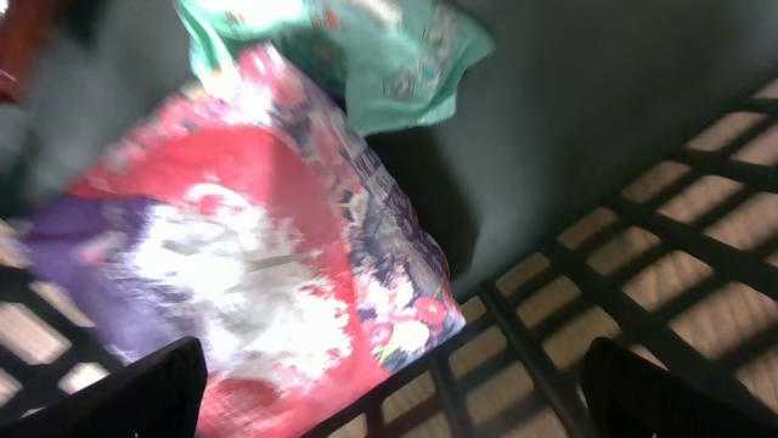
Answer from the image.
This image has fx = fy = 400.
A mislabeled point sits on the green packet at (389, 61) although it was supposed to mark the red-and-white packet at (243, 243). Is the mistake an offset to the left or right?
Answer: Right.
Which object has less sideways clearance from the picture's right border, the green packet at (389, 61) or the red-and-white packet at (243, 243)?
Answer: The green packet.
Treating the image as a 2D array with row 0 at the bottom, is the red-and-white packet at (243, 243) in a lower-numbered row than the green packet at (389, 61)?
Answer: Yes.
